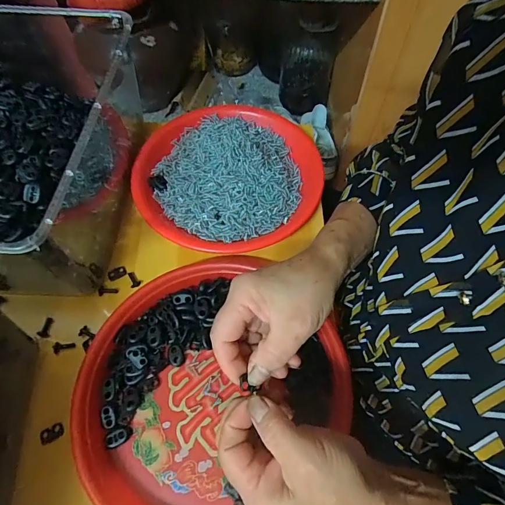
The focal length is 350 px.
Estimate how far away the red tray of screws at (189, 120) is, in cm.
43.7
